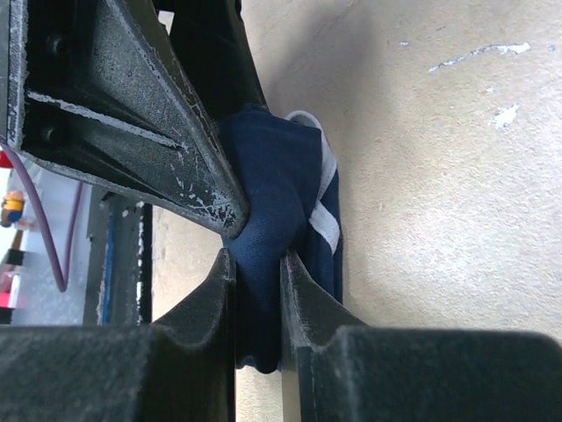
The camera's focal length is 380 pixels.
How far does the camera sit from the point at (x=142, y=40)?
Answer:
approximately 0.106 meters
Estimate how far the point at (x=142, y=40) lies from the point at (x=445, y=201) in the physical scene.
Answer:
approximately 0.102 meters
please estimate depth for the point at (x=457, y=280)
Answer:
approximately 0.112 meters
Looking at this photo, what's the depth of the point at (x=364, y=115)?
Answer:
approximately 0.153 meters
